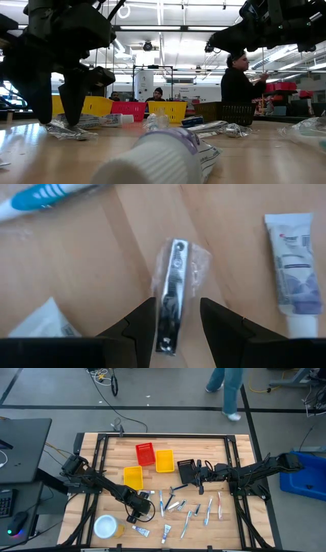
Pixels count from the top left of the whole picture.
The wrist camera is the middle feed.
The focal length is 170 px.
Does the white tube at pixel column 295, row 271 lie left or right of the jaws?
Right
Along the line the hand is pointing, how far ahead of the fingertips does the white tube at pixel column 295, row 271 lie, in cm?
2.0 cm
